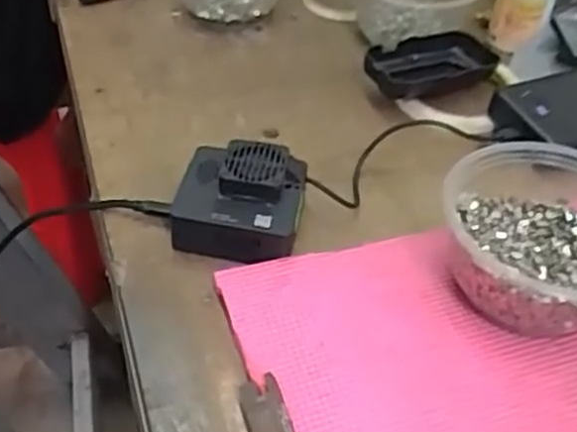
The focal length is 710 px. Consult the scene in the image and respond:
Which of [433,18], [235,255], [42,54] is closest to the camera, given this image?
[235,255]

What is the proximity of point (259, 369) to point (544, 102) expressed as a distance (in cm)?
30.3

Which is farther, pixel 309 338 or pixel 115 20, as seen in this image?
pixel 115 20

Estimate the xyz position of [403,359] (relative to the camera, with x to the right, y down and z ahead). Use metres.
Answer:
(0.060, 0.077, 0.398)

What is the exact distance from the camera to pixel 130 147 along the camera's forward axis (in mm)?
532

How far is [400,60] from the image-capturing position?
0.578 metres

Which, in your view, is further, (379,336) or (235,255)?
(235,255)

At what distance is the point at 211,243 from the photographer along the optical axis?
1.453ft

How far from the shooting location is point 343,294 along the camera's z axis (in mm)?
424

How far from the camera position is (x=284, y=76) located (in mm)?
606

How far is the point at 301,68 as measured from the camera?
60.9 centimetres

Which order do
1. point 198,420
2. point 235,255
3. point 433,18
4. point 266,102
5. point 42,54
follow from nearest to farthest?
point 198,420 → point 235,255 → point 266,102 → point 433,18 → point 42,54

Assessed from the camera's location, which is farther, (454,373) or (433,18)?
(433,18)

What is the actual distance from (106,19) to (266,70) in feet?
0.559

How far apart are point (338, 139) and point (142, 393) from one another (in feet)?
0.862

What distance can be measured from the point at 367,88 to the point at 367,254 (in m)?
0.180

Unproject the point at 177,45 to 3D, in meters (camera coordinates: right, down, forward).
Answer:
(-0.100, -0.154, 0.630)

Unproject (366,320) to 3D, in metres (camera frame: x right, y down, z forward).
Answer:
(0.042, 0.059, 0.411)

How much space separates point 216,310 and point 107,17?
360 millimetres

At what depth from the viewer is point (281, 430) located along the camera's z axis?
1.153 ft

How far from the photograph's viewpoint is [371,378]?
0.387m

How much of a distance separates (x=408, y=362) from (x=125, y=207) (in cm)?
20.4

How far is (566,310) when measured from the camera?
386mm
